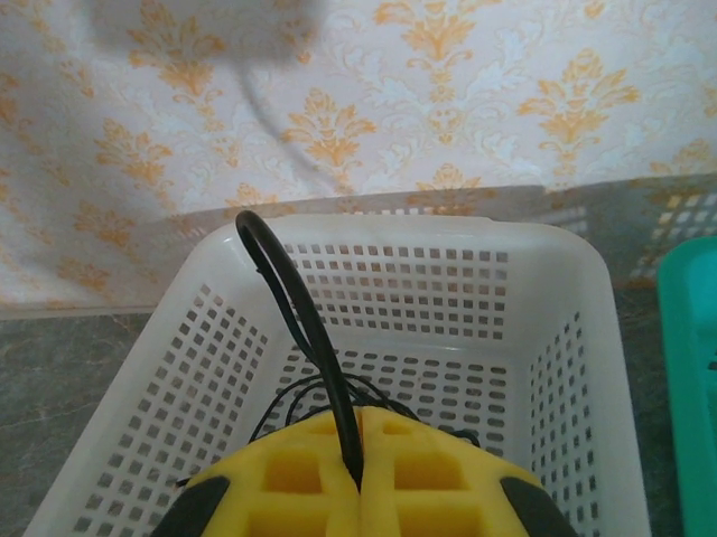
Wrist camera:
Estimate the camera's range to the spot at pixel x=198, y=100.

That's 26.4 centimeters.

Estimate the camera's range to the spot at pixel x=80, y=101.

That's 27.3 centimeters.

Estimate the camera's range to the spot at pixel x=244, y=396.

That's 32.1 centimeters.

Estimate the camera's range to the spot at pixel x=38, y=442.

That's 36.1 centimeters.

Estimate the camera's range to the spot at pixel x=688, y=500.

That's 16.6 centimeters.

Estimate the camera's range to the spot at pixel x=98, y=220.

That's 36.3 centimeters.

